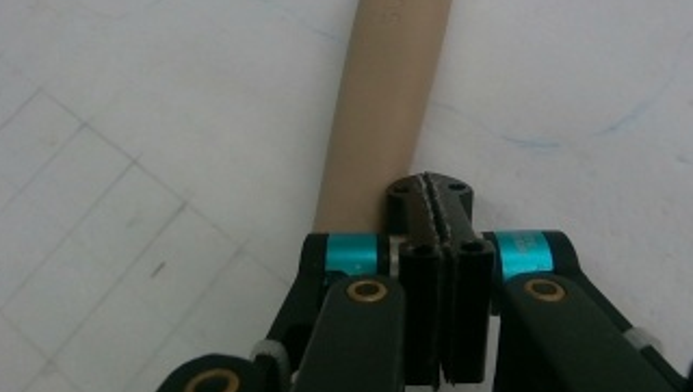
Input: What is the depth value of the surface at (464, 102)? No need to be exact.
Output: Its depth is about 12 cm.
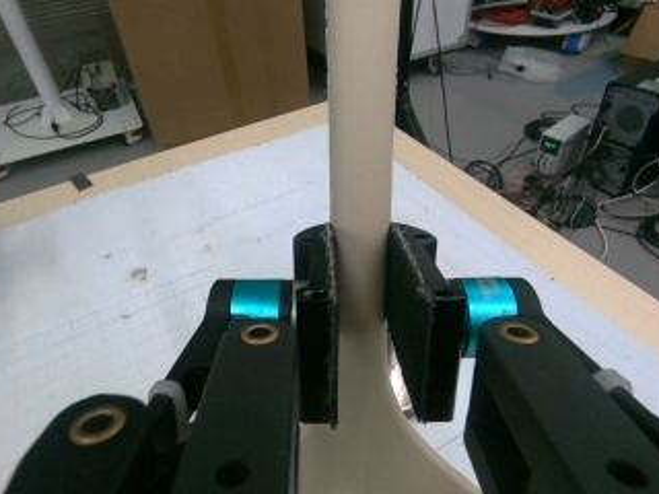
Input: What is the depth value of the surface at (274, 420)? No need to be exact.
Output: Its depth is about 5 cm.
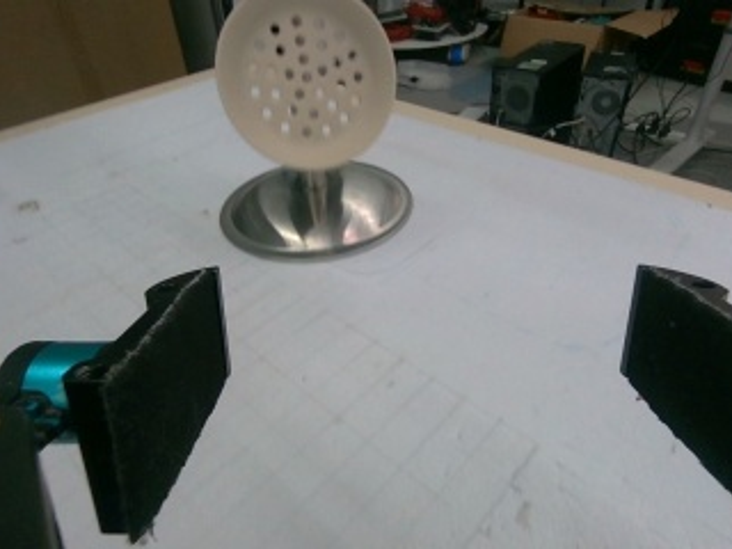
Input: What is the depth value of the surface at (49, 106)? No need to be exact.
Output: Its depth is about 180 cm.
